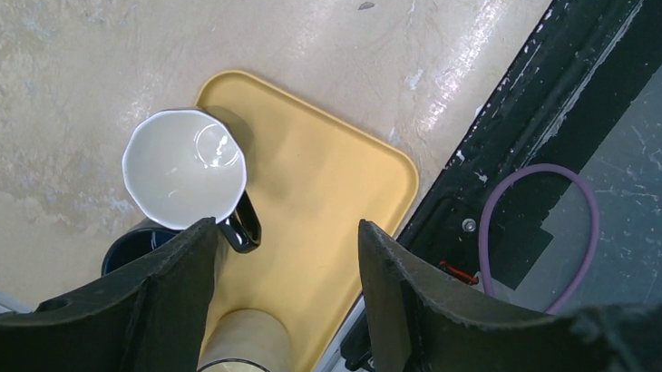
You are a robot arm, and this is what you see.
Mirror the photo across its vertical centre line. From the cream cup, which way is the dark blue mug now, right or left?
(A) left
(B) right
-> B
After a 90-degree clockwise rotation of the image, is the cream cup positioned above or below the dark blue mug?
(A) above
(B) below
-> B
